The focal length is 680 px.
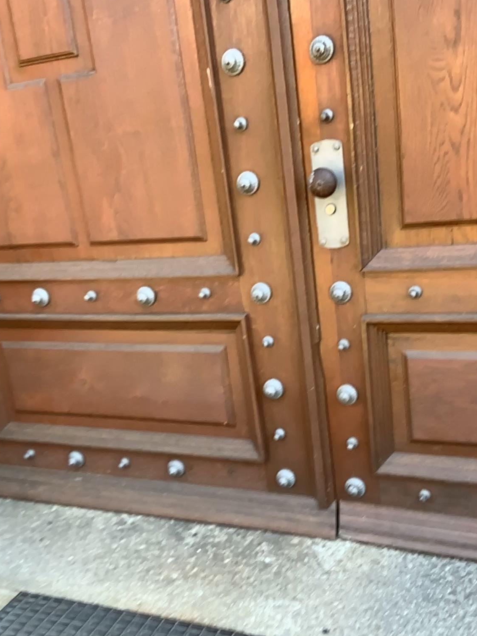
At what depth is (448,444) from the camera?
183 cm

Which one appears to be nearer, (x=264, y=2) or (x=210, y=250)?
(x=264, y=2)

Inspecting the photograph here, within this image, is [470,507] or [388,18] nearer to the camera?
[388,18]

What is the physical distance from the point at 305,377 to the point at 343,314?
221 mm

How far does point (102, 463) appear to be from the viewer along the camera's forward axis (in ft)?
7.73

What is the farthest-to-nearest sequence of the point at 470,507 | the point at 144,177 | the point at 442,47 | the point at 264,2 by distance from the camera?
the point at 144,177, the point at 470,507, the point at 264,2, the point at 442,47

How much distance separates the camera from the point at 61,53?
1.95m

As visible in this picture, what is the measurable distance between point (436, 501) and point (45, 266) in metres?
1.40

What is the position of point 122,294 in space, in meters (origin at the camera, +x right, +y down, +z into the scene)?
(-0.36, -0.07, 2.12)

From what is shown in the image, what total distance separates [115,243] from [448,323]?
3.31ft

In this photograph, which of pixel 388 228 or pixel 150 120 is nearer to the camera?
pixel 388 228

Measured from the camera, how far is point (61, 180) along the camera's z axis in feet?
6.84

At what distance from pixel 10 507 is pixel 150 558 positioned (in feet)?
2.19

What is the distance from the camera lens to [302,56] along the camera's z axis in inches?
65.8

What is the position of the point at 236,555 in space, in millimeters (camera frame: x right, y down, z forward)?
(-7, 694, 1978)

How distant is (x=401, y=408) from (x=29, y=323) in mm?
1256

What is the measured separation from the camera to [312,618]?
1.69m

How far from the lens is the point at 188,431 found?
2.17 meters

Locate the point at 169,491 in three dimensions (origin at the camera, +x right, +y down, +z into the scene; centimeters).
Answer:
(-23, 57, 223)

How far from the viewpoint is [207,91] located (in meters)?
1.80

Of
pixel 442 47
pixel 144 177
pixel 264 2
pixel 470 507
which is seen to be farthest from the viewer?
pixel 144 177

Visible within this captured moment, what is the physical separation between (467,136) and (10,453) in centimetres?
191

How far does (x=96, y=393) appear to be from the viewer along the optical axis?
2273mm
